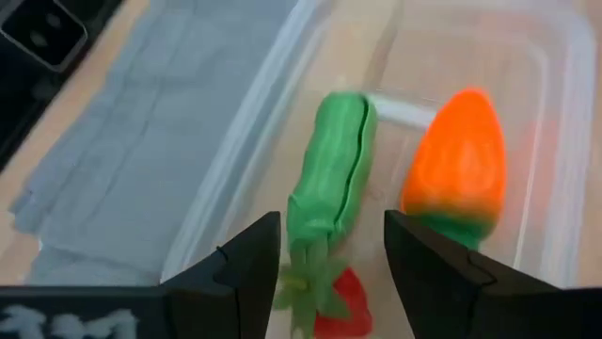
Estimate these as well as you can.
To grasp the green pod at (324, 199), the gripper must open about 3.1 centimetres.
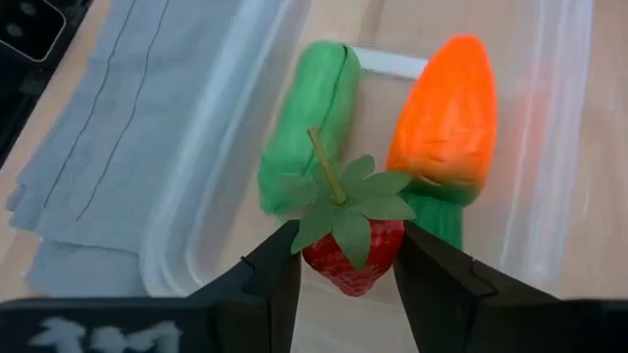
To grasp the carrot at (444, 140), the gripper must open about 3.4 centimetres.
